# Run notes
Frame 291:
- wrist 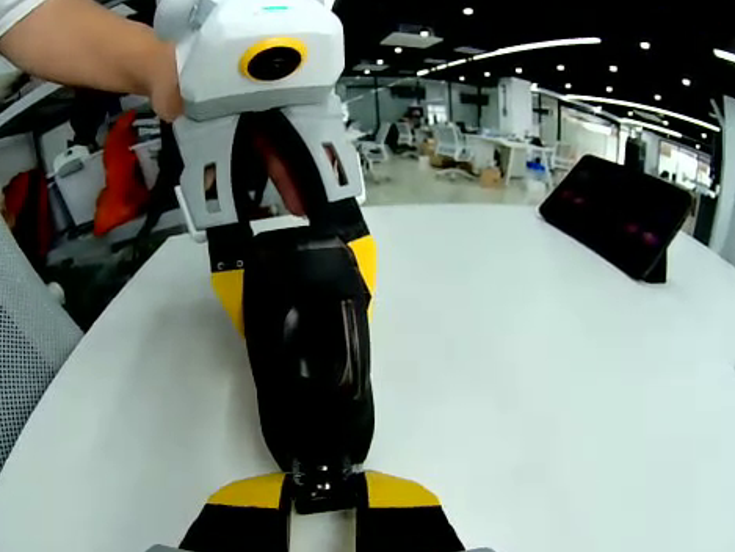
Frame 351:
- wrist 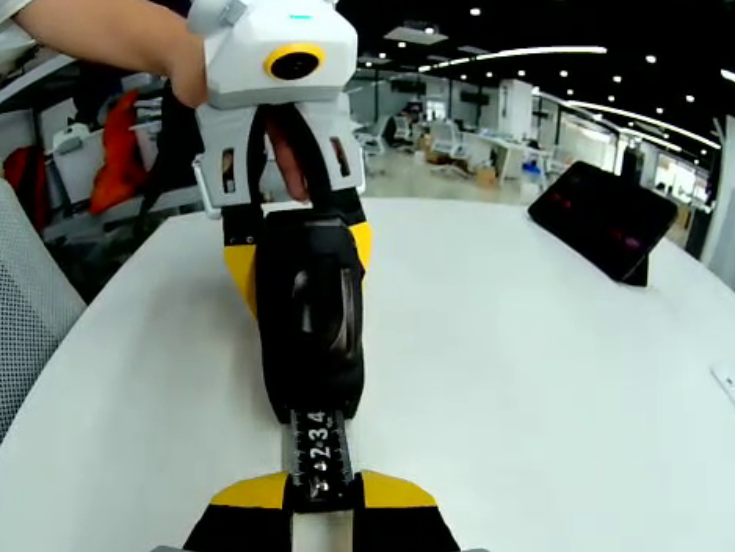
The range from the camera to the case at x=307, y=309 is 12.8 cm.
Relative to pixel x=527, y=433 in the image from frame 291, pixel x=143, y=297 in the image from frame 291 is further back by 13.5 cm.
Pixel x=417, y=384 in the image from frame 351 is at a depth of 17.4 cm.
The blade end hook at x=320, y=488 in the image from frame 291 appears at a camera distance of 10.3 cm.
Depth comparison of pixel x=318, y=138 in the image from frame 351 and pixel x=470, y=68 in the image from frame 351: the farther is pixel x=470, y=68 in the image from frame 351.
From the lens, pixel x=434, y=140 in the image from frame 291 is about 486.0 cm away.
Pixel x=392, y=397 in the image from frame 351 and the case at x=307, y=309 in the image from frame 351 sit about 7.3 cm from each other.
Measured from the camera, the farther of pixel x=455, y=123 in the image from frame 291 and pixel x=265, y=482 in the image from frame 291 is pixel x=455, y=123 in the image from frame 291.
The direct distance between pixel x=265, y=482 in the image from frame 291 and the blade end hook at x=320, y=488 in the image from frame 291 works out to 2.8 cm.
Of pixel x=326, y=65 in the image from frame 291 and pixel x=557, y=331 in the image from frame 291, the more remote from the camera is pixel x=557, y=331 in the image from frame 291.
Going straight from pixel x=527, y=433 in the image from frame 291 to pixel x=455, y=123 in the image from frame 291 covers 578.3 cm.
